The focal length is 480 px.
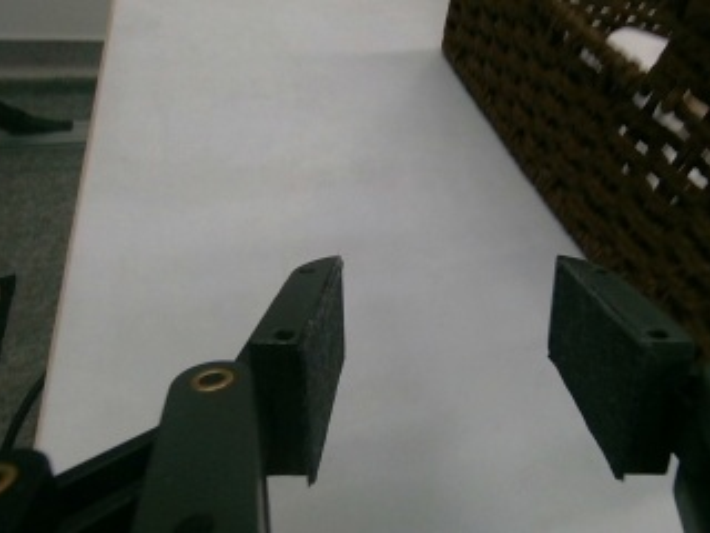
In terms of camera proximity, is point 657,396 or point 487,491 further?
point 487,491

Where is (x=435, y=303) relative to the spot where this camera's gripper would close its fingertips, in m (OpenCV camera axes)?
(0.010, 0.012, 0.067)

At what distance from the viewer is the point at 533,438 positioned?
0.488 feet

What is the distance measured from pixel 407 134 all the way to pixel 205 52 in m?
0.119

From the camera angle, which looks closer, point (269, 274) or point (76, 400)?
point (76, 400)

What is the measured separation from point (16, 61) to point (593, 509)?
129.2cm

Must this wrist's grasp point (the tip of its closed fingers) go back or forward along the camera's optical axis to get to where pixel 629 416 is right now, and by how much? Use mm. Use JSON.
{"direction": "back", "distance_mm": 41}

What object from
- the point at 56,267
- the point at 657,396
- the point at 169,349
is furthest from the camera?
the point at 56,267

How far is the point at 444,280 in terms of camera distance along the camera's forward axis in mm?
183

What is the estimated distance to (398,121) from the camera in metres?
0.241

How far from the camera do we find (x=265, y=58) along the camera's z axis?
0.264 meters

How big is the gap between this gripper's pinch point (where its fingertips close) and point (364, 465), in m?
0.067

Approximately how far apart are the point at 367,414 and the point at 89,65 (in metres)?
1.195

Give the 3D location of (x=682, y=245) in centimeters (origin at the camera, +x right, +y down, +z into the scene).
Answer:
(10.9, -0.7, 15.1)

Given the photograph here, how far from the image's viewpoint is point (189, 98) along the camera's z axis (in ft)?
0.783

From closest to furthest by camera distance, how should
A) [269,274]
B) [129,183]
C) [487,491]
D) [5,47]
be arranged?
[487,491], [269,274], [129,183], [5,47]

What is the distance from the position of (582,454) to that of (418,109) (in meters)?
0.178

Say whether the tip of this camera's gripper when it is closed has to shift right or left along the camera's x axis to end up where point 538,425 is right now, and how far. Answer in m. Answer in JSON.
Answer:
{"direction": "right", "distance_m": 0.039}

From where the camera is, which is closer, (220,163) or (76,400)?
(76,400)

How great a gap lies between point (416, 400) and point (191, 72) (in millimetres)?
199

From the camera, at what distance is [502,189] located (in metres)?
0.217

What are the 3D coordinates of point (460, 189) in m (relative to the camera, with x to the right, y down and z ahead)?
(0.048, -0.035, 0.215)

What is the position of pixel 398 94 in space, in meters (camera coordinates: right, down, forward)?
(0.023, -0.092, 0.255)

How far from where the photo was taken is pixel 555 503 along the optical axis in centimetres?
13.7

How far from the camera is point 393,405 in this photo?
0.153 meters

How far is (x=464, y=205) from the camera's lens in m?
0.209

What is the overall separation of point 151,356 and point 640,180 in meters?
0.176
